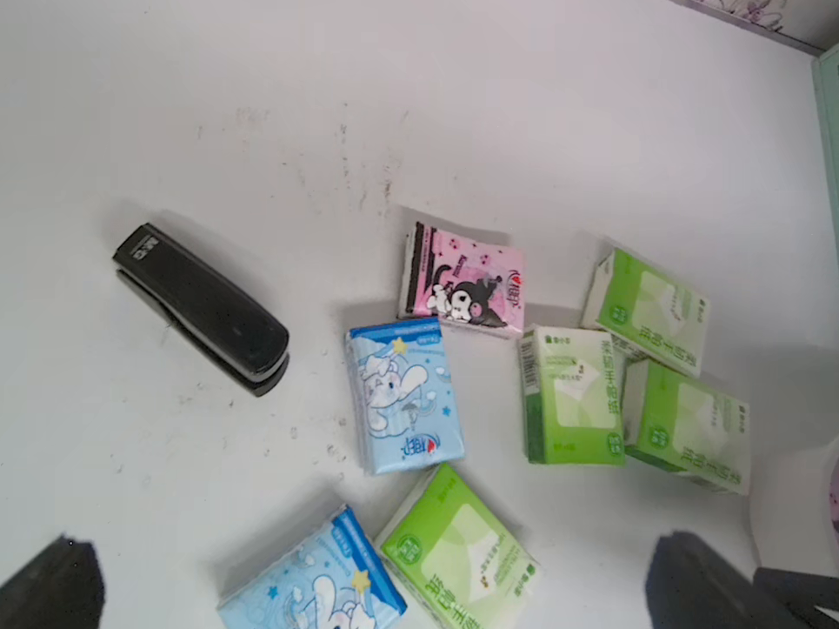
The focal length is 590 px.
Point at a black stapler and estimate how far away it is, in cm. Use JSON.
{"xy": [204, 310], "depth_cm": 29.4}
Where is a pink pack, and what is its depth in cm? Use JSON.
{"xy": [461, 281], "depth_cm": 34.9}
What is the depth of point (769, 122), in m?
0.509
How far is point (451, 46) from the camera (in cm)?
45.1
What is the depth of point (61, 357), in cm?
30.9
